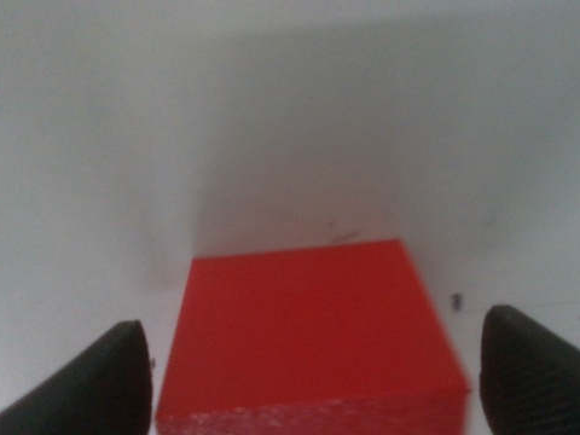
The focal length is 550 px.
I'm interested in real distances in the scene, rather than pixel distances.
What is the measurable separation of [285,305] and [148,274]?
3.5cm

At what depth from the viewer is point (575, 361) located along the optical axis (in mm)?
89

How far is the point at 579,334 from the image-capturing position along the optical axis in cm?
14.0

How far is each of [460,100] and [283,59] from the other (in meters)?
0.038

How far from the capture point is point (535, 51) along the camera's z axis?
11.0 cm

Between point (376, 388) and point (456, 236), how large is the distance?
0.156ft

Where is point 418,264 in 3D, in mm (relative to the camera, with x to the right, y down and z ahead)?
(31, 11, 129)

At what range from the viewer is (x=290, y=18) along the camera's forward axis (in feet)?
0.345

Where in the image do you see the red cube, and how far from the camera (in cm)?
(309,332), 10.6 cm

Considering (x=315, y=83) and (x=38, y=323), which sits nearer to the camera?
(x=315, y=83)

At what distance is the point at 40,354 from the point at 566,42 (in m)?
0.137

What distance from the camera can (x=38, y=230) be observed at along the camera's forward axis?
0.398ft

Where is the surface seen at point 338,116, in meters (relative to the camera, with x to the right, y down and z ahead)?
(0.010, -0.021, 0.114)

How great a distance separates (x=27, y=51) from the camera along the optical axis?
10.6 cm

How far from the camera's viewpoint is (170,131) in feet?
0.371

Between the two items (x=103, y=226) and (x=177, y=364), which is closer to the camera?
(x=177, y=364)

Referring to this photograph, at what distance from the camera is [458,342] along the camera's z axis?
139mm
